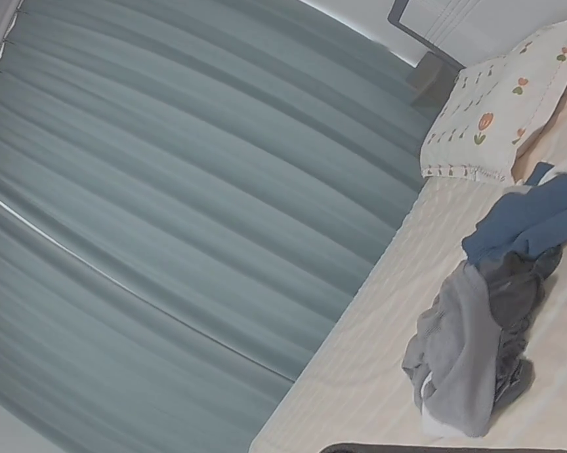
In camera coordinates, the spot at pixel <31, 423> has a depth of 81 inches.
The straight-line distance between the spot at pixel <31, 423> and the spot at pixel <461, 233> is 124 inches.
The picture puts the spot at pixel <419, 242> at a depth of 38 inches.
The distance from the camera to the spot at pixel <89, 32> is 64 inches.
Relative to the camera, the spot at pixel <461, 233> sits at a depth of 29 inches.
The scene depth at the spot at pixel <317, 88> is 62 inches.
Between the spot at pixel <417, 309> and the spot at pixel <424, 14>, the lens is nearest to the spot at pixel <417, 309>.
